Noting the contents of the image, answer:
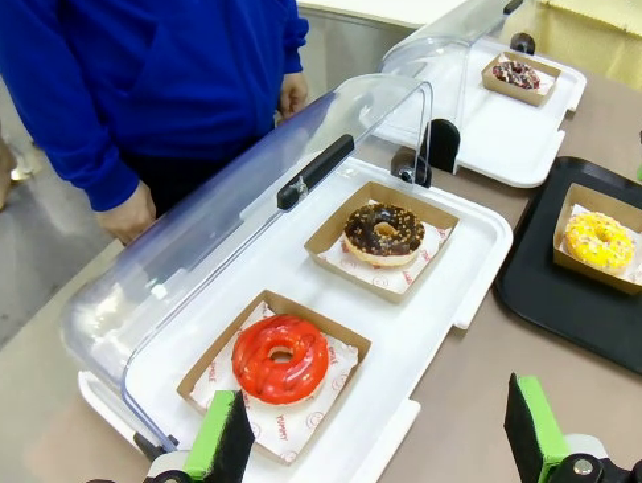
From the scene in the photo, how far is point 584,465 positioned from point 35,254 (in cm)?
232.1

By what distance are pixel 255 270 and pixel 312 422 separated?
0.653 ft

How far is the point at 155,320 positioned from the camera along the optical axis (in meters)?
0.293

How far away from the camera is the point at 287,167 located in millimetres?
397

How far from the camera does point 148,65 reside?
477mm

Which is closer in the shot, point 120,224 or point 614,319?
point 614,319

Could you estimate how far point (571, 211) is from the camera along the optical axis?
1.988 feet

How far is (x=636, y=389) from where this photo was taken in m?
0.421

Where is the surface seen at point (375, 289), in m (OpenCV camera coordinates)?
(0.058, 0.051, 0.507)

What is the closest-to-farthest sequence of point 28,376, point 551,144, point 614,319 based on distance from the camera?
point 614,319
point 28,376
point 551,144

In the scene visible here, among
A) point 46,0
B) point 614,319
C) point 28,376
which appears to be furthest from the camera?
point 28,376

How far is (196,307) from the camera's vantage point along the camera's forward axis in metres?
0.521

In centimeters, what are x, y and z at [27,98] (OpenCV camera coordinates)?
(-30.8, -14.9, 42.0)

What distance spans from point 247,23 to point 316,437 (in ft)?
1.531

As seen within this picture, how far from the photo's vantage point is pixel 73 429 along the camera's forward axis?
43.1 centimetres

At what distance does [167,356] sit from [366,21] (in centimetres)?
103.6

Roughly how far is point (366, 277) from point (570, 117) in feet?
1.806

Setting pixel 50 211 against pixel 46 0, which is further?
pixel 50 211

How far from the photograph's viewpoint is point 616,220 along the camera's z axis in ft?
1.930

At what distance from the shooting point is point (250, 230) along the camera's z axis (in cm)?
34.2

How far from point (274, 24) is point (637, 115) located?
2.390ft

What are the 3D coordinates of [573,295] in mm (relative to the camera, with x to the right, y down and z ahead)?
(301, 64, 514)

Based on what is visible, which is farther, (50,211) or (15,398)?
(50,211)
